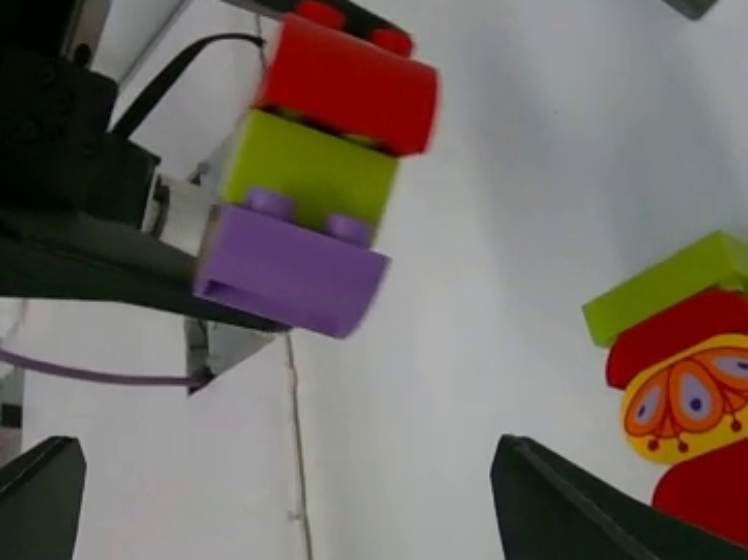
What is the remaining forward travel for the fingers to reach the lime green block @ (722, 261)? Roughly 5.3 inches.
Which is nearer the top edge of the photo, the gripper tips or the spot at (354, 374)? The spot at (354, 374).
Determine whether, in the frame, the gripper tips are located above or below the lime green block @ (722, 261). Below.
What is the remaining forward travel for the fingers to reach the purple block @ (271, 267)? Roughly 1.0 inches.
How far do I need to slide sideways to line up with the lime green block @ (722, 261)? Right by 6.3 inches.
